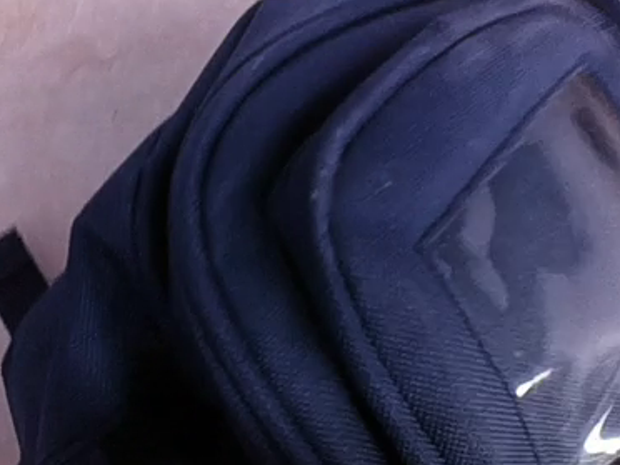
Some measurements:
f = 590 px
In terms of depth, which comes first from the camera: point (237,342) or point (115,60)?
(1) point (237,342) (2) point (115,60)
(1) point (237,342)
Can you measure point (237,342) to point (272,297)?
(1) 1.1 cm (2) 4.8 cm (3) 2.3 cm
(1) 1.1 cm
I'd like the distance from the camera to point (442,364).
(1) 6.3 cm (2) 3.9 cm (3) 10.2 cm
(3) 10.2 cm
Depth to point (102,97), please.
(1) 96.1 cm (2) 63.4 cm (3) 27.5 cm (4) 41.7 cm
(3) 27.5 cm
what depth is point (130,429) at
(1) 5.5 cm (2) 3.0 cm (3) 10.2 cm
(3) 10.2 cm
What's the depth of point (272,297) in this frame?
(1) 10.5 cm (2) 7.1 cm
(1) 10.5 cm
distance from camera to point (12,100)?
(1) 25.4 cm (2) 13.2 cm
(1) 25.4 cm
